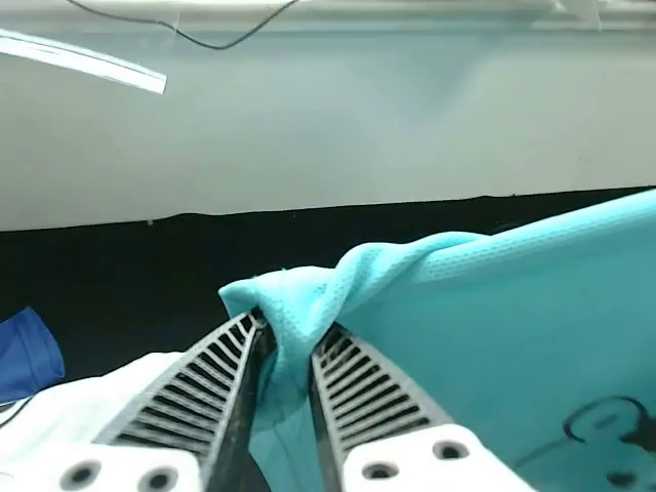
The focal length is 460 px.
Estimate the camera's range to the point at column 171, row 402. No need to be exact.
91 mm
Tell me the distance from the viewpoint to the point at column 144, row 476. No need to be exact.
69 mm
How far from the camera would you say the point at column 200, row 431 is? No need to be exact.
84 mm
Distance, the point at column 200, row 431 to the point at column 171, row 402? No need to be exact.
10 mm
